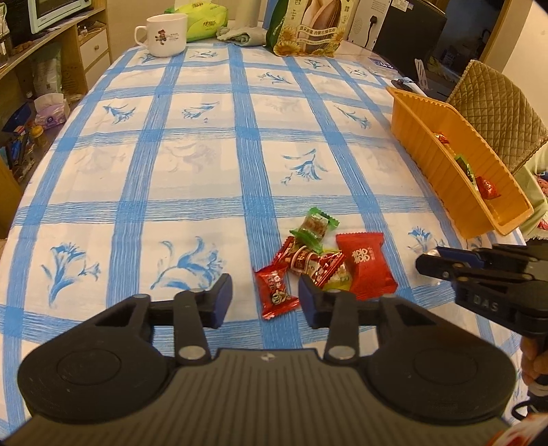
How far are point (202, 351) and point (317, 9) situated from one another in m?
0.607

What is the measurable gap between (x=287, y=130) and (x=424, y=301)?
25.7cm

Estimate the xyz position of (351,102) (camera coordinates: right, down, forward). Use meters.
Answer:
(0.150, -0.204, 0.405)

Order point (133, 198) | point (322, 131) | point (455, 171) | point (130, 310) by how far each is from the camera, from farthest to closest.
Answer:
1. point (322, 131)
2. point (455, 171)
3. point (133, 198)
4. point (130, 310)

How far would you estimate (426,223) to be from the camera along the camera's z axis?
0.877ft

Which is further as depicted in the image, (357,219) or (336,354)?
(357,219)

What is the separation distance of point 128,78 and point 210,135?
239 mm

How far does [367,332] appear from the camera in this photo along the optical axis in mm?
184

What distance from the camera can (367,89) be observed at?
46.2 centimetres

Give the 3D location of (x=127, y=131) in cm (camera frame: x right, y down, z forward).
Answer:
(-17.5, -10.6, 27.3)

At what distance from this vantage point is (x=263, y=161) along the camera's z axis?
27.5 centimetres

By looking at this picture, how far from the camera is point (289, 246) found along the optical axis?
8.20 inches

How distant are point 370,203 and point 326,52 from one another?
48.0 cm

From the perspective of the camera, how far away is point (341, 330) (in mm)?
70

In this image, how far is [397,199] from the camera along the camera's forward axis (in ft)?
0.915

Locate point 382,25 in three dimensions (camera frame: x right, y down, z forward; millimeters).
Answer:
(458, -762, 727)

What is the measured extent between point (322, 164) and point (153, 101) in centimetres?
25.4

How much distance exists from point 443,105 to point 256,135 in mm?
384

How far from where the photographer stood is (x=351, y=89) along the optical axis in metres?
0.443

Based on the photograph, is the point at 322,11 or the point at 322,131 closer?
the point at 322,131

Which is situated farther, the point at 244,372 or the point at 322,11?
the point at 322,11

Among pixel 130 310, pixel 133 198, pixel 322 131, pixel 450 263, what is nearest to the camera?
pixel 130 310

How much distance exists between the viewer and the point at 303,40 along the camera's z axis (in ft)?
1.539
